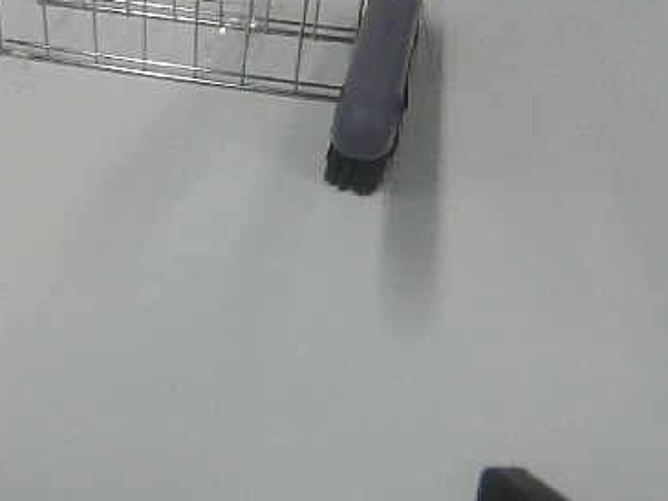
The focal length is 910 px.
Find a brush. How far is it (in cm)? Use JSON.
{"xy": [376, 53], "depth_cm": 51.1}
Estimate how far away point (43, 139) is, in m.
0.589
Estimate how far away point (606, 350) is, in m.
0.474
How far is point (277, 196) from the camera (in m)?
0.557
